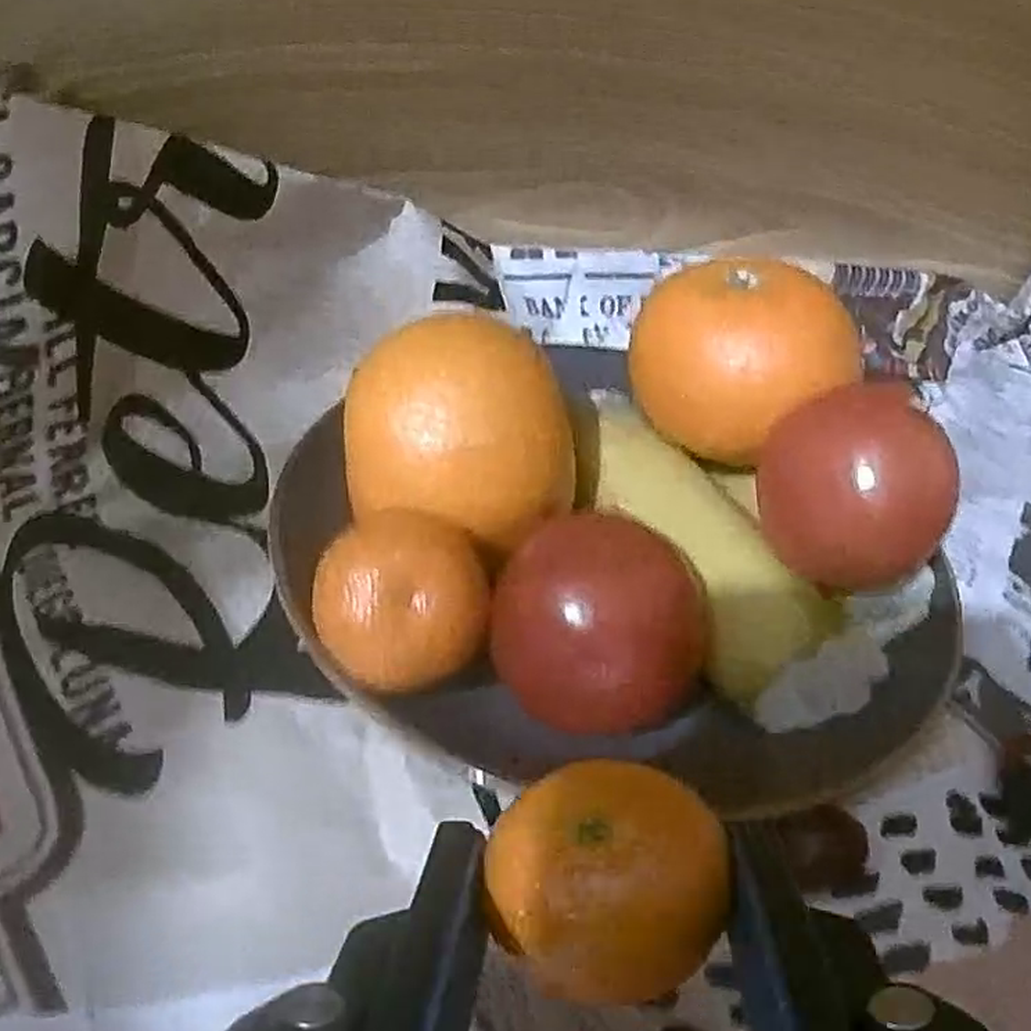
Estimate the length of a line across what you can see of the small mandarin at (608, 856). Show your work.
True span ≈ 3.3 cm
Opposite edges: (608, 761), (608, 1005)
Span in the image = 1005 - 761 = 244 px
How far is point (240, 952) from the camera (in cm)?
15.0
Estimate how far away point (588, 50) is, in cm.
27.8
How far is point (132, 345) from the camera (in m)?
0.21
